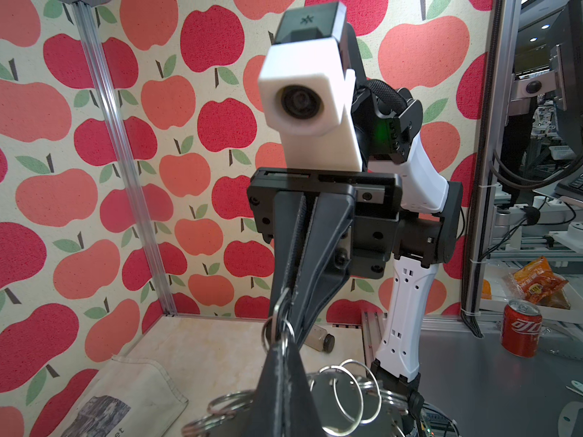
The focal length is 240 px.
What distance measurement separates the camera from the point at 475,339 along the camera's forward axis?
2.227ft

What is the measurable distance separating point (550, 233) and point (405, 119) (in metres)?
1.295

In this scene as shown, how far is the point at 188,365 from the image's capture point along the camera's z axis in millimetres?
692

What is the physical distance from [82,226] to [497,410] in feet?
3.549

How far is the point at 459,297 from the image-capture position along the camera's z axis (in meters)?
0.736

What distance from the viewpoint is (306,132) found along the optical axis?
0.380 ft

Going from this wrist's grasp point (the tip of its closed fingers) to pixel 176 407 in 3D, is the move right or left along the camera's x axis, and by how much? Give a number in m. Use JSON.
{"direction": "left", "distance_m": 0.269}

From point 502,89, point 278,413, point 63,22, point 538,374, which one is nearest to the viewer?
point 278,413

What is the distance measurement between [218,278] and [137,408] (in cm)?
41.4

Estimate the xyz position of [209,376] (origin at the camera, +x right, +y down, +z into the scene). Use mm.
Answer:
(-221, 393, 654)

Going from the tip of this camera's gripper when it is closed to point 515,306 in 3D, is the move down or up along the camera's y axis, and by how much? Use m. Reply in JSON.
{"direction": "down", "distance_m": 0.146}

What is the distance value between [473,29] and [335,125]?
0.671 meters

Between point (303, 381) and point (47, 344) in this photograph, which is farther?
point (47, 344)

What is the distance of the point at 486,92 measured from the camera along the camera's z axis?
56.0 centimetres

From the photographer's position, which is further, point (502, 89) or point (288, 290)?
point (502, 89)

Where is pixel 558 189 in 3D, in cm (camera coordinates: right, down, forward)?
(51.1, -5.3, 48.9)

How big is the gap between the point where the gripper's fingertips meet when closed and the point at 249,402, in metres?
0.178

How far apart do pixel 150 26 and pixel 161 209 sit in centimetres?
51.1

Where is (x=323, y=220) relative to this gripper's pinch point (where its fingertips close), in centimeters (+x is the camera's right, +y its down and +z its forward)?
(2.2, -4.8, 4.3)

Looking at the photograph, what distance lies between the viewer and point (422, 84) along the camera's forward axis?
1.938 ft

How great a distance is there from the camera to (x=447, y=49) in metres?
0.562

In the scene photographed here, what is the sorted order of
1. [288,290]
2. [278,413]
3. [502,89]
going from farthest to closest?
[502,89] > [288,290] > [278,413]

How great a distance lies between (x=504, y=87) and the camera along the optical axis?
21.20 inches

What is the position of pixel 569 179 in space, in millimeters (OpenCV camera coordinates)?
(527, -69, 485)

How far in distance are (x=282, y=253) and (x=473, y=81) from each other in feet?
2.237

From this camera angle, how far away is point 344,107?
115 millimetres

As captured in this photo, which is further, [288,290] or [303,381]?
[288,290]
